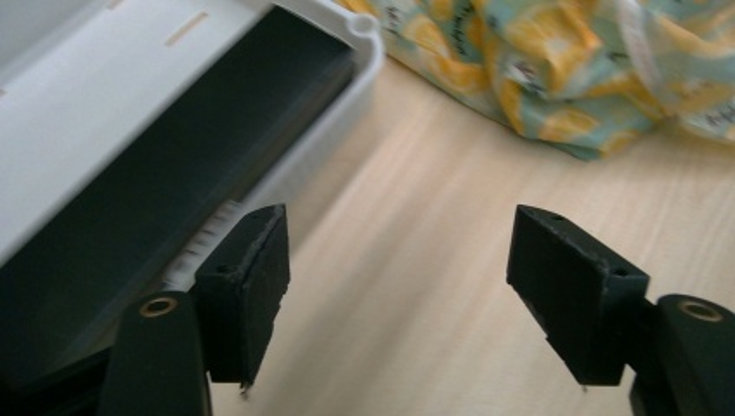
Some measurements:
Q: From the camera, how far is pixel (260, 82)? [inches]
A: approximately 7.1 inches
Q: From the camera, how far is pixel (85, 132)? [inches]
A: approximately 8.6 inches
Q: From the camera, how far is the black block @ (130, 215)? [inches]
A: approximately 6.3 inches
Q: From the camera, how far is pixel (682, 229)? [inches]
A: approximately 7.9 inches
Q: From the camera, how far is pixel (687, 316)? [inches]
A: approximately 2.5 inches
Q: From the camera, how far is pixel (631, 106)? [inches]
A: approximately 7.6 inches
